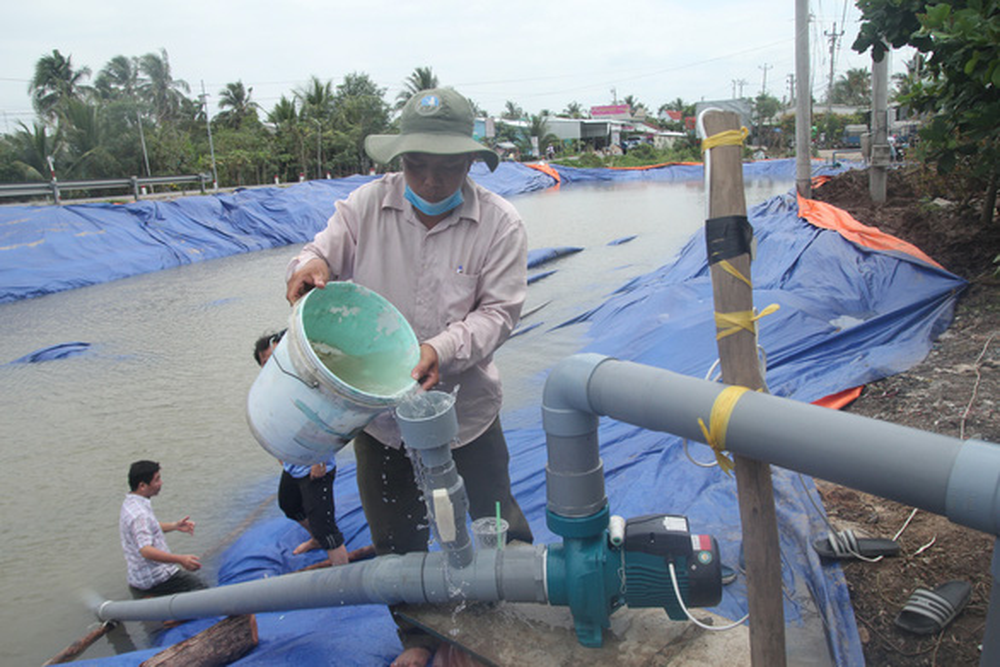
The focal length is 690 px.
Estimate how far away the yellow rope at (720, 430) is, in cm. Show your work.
Endpoints: (741, 386), (724, 472)
Real size ≈ 18.7 cm
Size in pixels = √((741 - 724)² + (472 - 386)²) = 88 px
Distance = focal length × real size / size in pixels = 690 × 18.7 / 88 = 146.6 cm
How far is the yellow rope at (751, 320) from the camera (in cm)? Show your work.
Endpoints: (715, 318), (779, 308)
Real size ≈ 14.9 cm
Size in pixels = √((779 - 715)² + (318 - 308)²) = 65 px
Distance = focal length × real size / size in pixels = 690 × 14.9 / 65 = 158.2 cm
